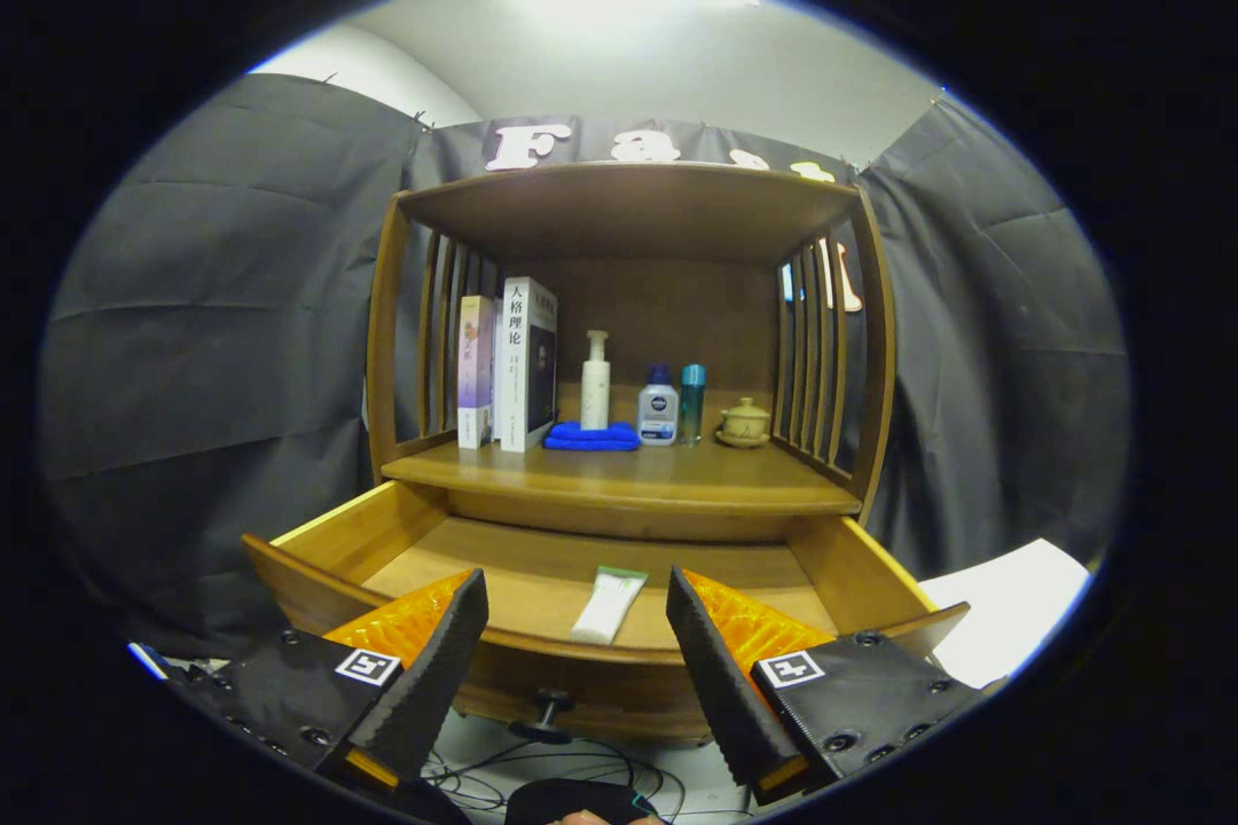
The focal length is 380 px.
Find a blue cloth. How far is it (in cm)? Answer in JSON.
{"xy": [617, 439], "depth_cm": 50.2}
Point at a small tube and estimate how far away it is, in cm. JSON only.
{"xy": [617, 582], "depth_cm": 33.9}
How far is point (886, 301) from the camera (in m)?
0.244
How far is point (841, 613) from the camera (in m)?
0.231
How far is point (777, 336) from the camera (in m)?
0.574
